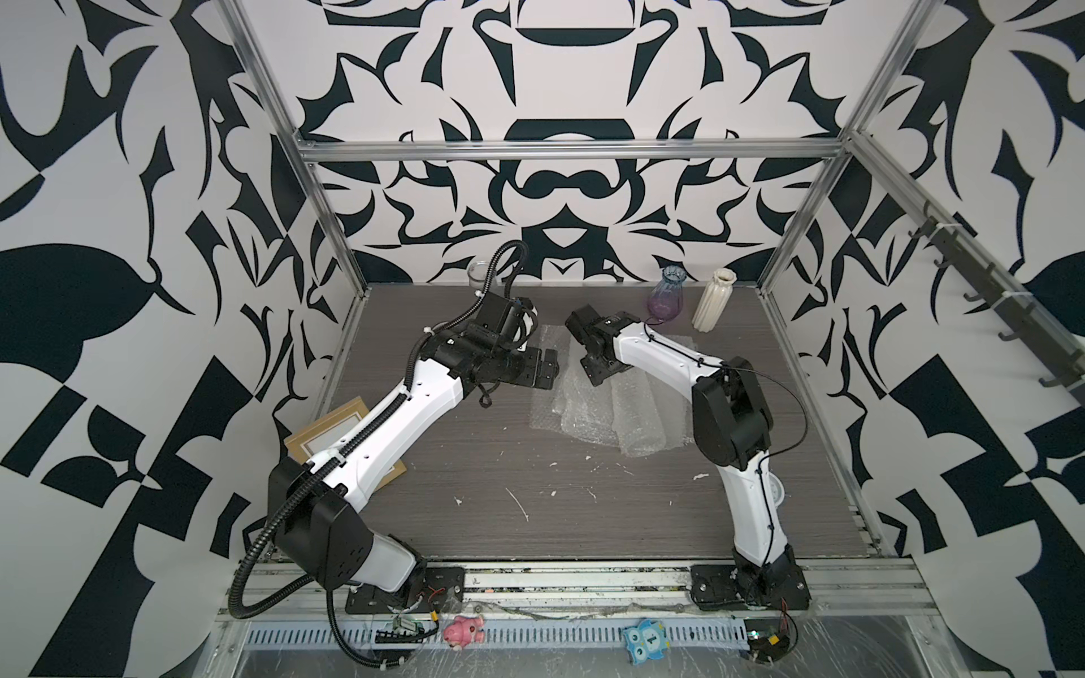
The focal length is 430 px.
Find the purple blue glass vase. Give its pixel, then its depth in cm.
(668, 295), 107.3 cm
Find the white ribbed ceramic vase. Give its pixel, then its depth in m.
(717, 295), 1.018 m
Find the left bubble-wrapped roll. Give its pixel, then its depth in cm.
(634, 425), 86.5 cm
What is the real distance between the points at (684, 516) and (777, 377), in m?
0.420
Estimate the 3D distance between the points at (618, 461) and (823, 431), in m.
0.511
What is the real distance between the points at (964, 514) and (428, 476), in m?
0.933
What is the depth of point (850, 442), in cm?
94.5
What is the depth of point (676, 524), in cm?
84.2
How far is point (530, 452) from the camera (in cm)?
92.2
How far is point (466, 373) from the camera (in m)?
0.530
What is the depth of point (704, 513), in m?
0.853
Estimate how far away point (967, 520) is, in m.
0.683
